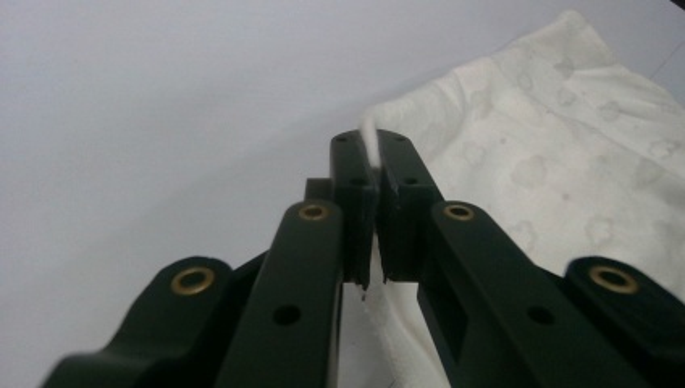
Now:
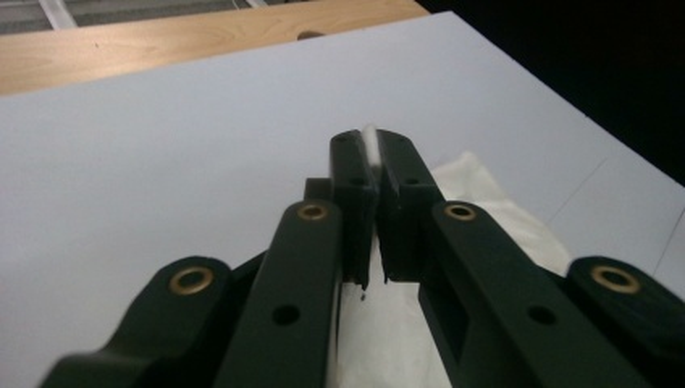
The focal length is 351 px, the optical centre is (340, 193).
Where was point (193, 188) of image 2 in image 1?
[116, 107]
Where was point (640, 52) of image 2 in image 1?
out of view
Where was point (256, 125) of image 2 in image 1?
[206, 18]
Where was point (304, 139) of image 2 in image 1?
[275, 34]
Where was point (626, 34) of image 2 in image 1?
out of view
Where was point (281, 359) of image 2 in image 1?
on the gripper
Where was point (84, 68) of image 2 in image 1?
out of view
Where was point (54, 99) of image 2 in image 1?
out of view
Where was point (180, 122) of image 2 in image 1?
[96, 17]
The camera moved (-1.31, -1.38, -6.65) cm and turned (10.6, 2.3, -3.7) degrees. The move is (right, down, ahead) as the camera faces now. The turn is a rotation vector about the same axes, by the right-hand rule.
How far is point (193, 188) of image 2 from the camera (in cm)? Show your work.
Same point in image 1: (116, 107)
Lens distortion: small
Without the rotation = (116, 107) rotated by (-10.6, -2.3, 3.7) degrees = (107, 158)
Shift in x = 107 - 193 = -86 px
Pixels from centre = 107 - 340 = -233 px
Depth = (focal length * move right - pixels from centre * move ahead) / shift = (351 * (-1.31) - (-233) * (-6.65)) / (-86) = (-459.81 - 1549.45) / (-86) = -2009.26 / (-86) = 23.4 cm
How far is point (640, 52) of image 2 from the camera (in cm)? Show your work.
Same point in image 1: out of view, so can't triangulate
Depth: about 56.0 cm
